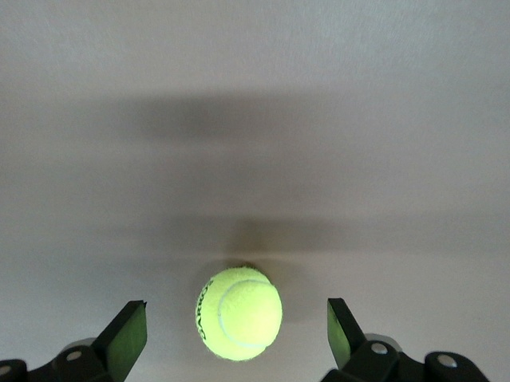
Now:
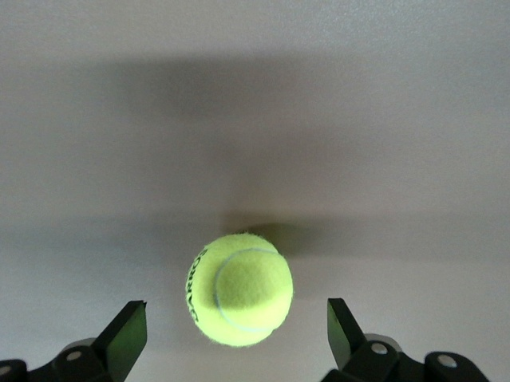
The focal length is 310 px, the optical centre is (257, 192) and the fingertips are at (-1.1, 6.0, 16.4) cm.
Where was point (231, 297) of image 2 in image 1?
[232, 319]
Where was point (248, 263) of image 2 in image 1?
[245, 292]
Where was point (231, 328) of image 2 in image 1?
[232, 344]
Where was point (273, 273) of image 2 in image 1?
[265, 300]
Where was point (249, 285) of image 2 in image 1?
[246, 310]
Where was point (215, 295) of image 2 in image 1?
[220, 318]
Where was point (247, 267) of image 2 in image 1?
[244, 295]
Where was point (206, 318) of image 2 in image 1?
[212, 336]
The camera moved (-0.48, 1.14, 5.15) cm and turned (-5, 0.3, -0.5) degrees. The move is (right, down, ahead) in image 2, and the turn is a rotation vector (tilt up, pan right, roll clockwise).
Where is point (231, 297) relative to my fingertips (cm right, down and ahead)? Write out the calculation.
Same point in image 1: (232, 319)
Lens distortion: small
Corrected for the turn = (232, 319) rotated by (5, -0.3, 0.5) degrees = (230, 288)
Parallax in y = 288 − 297 = -9 px, too small to triangulate
Depth by eye ≈ 16.6 cm
Right of the camera = (x − centre x) × depth / focal length = (231 − 257) × 16.6 / 310 = -1.4 cm
Down from the camera = (y − centre y) × depth / focal length = (297 − 192) × 16.6 / 310 = 5.6 cm
Offset = (right, down, depth) − fingertips = (-1.4, 5.6, 16.6) − (-1.1, 6.0, 16.4) = (-0.3, -0.4, 0.2) cm
Is that point where the fingertips would close? yes
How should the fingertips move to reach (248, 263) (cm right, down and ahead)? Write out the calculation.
Same point in image 1: (245, 292)
Lens distortion: small
Corrected for the turn = (245, 292) rotated by (5, -0.3, 0.5) degrees = (243, 263)
Parallax in x = 243 − 248 = -5 px, too small to triangulate
Depth by eye ≈ 17.3 cm
Right of the camera = (x − centre x) × depth / focal length = (248 − 257) × 17.3 / 310 = -0.5 cm
Down from the camera = (y − centre y) × depth / focal length = (263 − 192) × 17.3 / 310 = 4.0 cm
Offset = (right, down, depth) − fingertips = (-0.5, 4.0, 17.3) − (-1.1, 6.0, 16.4) = (0.6, -2.0, 0.9) cm
Is that point where the fingertips would close? no
